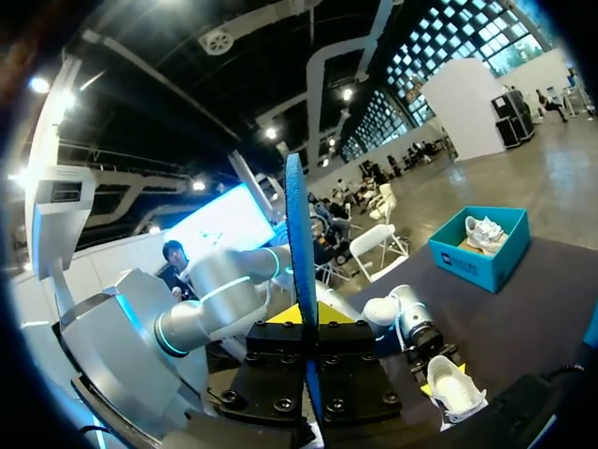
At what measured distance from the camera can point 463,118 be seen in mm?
3525

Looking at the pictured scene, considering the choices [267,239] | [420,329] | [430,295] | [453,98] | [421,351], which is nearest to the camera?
[421,351]

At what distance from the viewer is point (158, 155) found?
365.5cm

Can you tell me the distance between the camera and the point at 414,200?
447.8 centimetres

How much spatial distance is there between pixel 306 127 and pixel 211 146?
134.09 inches

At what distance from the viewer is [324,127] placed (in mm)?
6906

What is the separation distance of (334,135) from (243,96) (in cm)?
404.2

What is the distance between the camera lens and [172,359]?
31.4cm

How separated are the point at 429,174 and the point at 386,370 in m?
6.488

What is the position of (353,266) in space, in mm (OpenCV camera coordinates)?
(715, 622, 3315)

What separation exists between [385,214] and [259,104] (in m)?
4.468

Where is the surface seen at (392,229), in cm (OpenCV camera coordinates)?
(108.7, -0.6, 250.3)

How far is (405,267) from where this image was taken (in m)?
0.924

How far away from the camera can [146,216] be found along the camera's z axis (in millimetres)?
4244

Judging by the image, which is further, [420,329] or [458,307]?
[458,307]

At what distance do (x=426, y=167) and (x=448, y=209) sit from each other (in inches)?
155.20

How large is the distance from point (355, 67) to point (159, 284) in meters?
6.939

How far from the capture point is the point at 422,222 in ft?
10.498

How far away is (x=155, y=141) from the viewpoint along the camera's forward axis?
3.277 meters

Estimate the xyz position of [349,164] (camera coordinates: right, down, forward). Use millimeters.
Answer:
(1395, -2440, 6924)

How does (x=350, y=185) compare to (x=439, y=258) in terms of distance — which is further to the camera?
(x=350, y=185)

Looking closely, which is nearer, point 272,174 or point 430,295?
point 430,295

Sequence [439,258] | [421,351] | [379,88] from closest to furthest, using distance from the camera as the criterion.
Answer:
[421,351] → [439,258] → [379,88]
